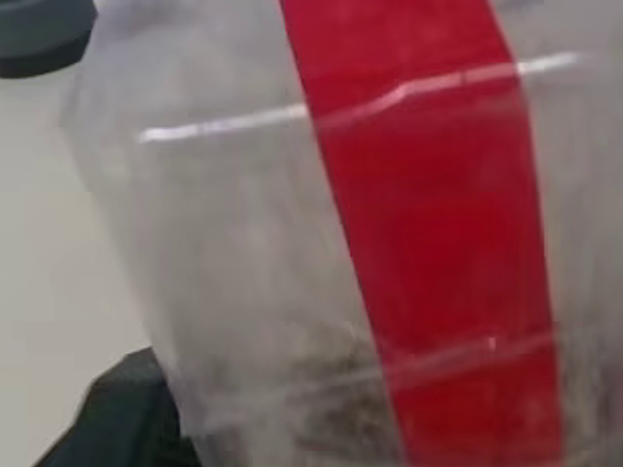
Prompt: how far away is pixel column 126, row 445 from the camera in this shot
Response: 3 inches.

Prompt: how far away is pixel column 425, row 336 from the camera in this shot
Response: 2 inches.

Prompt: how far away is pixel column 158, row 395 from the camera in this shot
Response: 3 inches.

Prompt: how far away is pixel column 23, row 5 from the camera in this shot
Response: 16 inches.

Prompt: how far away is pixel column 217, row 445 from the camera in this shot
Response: 3 inches.

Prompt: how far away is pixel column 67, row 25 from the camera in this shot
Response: 16 inches.

